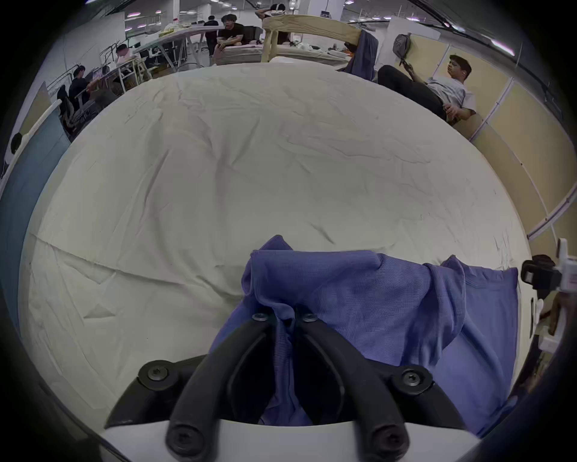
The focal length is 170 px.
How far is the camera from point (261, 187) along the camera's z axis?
0.139 meters

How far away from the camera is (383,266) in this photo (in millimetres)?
101

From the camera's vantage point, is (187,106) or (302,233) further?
(187,106)

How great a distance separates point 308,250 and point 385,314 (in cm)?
7.7

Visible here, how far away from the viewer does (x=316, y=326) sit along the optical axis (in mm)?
79

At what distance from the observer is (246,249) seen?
115mm

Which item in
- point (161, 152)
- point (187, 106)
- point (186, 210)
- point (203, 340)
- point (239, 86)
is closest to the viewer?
point (203, 340)

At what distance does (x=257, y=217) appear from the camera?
127 mm

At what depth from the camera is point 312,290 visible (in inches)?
3.76

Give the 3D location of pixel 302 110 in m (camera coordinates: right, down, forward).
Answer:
(0.021, -0.183, 0.215)

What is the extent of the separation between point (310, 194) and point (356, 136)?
13.6cm

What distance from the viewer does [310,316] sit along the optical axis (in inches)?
3.47

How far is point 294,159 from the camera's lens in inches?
6.28

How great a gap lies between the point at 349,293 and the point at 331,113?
258 mm

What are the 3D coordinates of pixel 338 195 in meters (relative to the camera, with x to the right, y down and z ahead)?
(0.044, -0.033, 0.146)

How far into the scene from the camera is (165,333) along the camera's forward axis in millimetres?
82

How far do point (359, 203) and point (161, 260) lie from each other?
0.558ft

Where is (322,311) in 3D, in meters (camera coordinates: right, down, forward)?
(0.021, 0.050, 0.099)

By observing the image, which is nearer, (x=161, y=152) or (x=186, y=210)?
(x=186, y=210)

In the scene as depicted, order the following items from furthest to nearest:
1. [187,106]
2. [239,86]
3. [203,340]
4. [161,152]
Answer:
1. [239,86]
2. [187,106]
3. [161,152]
4. [203,340]

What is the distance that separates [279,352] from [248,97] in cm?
33.3

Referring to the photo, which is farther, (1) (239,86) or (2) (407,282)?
(1) (239,86)

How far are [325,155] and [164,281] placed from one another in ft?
0.613
